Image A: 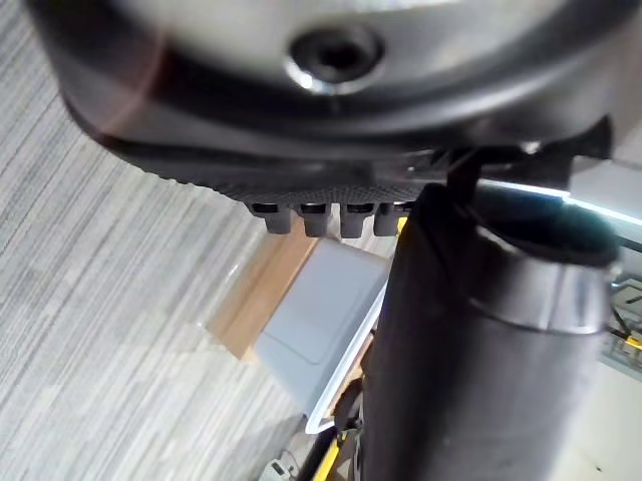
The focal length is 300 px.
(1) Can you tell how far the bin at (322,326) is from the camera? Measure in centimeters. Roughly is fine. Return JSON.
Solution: {"answer_cm": 94}
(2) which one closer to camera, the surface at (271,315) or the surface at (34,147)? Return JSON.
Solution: {"answer": "surface at (34,147)"}
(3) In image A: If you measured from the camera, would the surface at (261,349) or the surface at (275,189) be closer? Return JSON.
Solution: {"answer": "surface at (275,189)"}
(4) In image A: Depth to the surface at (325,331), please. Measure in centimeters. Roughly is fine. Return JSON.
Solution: {"answer_cm": 94}
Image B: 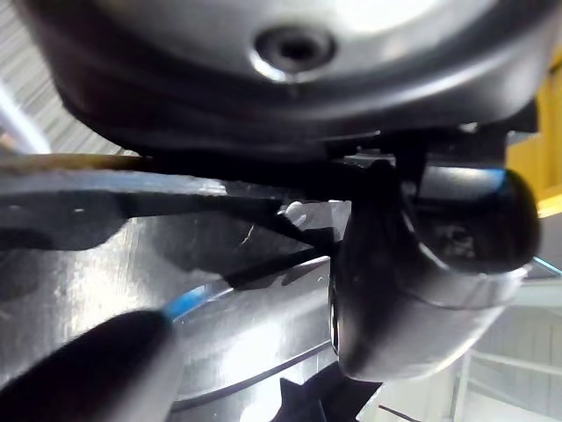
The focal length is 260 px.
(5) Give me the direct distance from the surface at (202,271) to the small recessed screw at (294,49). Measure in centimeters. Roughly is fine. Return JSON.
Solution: {"answer_cm": 10}
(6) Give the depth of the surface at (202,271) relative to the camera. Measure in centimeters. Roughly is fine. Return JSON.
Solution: {"answer_cm": 12}
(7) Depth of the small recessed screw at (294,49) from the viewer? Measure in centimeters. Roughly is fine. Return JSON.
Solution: {"answer_cm": 4}
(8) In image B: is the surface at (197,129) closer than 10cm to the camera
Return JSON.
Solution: {"answer": true}
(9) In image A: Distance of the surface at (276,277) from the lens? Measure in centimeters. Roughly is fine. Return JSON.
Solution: {"answer_cm": 107}
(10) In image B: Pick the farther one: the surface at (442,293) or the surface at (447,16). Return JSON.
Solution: {"answer": "surface at (442,293)"}
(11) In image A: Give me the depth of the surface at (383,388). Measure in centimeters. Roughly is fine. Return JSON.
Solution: {"answer_cm": 6}
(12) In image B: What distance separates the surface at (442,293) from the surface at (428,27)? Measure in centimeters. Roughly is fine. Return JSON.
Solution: {"answer_cm": 5}
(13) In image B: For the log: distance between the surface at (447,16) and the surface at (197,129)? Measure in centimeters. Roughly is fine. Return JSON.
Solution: {"answer_cm": 5}
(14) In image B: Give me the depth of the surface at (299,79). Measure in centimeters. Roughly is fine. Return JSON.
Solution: {"answer_cm": 5}
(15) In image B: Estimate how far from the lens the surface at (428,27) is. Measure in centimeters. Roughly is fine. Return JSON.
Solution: {"answer_cm": 4}
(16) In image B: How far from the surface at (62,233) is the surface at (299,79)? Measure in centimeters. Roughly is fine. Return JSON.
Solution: {"answer_cm": 9}
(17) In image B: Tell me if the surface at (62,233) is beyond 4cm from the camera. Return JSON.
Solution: {"answer": true}
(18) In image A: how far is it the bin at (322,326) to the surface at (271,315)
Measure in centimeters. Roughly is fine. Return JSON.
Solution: {"answer_cm": 21}
